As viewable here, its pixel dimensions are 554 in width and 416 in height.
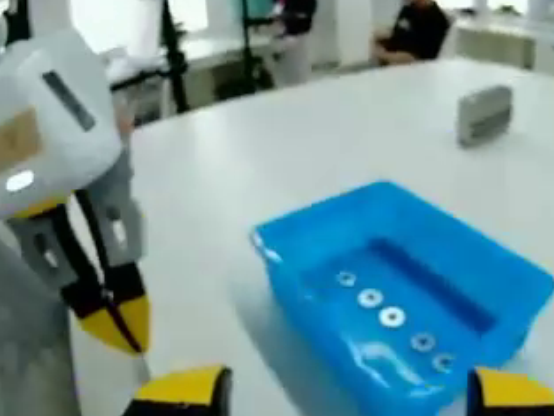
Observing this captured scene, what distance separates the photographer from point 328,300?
260 millimetres

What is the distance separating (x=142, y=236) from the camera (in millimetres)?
203

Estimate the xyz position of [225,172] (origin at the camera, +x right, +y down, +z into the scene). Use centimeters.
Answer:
(-6.7, -4.5, 48.5)

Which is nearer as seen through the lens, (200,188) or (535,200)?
(535,200)

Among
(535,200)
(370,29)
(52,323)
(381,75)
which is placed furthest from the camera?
(370,29)

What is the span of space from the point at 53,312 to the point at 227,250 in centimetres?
17.4

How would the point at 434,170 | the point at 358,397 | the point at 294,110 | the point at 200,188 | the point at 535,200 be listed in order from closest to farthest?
the point at 358,397 < the point at 535,200 < the point at 434,170 < the point at 200,188 < the point at 294,110

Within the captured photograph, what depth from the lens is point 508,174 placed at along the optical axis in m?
0.377

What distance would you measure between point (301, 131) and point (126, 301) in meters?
0.436

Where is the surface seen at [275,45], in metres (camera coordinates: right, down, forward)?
(-0.037, -0.975, 2.121)

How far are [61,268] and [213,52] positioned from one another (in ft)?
7.147

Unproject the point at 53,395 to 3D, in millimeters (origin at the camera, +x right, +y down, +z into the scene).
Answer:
(-170, 136, 216)

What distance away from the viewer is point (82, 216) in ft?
1.437

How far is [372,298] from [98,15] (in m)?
4.226

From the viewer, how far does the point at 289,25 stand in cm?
220.9

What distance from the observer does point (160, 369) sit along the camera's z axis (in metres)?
0.228

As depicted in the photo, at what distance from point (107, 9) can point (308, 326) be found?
423.6cm

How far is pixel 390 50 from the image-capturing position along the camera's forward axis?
2052mm

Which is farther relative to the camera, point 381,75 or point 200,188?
point 381,75

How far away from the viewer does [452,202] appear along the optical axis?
0.346 meters

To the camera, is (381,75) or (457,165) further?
(381,75)

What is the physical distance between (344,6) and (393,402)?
14.157 ft

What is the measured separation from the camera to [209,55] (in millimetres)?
2012
